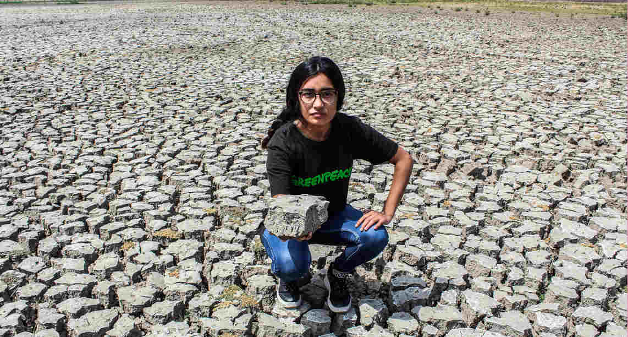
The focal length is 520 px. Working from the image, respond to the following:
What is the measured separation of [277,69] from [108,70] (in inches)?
113

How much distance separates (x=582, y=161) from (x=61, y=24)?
53.5ft

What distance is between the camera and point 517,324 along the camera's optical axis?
2518mm

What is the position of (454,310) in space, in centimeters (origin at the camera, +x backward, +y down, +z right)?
(-264, 71, 71)

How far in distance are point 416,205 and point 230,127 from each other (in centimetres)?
254

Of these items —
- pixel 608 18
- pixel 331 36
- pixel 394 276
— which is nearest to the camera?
pixel 394 276

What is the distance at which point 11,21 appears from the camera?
1752 cm

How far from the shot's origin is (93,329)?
2.43 meters

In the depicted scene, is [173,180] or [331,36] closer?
[173,180]

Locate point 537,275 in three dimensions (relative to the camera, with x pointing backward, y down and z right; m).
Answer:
(-2.91, 0.59, 1.24)

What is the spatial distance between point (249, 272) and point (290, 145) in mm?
859

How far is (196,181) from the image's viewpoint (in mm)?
4152

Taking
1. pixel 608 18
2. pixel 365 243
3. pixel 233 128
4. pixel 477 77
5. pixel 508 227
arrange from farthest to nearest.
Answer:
pixel 608 18 > pixel 477 77 > pixel 233 128 > pixel 508 227 > pixel 365 243

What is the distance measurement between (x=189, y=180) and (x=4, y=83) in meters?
5.22

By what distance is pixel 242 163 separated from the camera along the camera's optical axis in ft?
14.8

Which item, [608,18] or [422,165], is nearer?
[422,165]

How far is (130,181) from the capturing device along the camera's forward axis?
4.11 m

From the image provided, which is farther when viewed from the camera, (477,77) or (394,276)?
(477,77)

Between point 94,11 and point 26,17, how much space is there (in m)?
3.42

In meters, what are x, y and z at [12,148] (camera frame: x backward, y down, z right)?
(-4.84, -0.18, -2.78)

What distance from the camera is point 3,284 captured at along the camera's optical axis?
275 centimetres

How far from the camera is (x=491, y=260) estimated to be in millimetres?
3066

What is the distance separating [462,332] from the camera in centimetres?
250
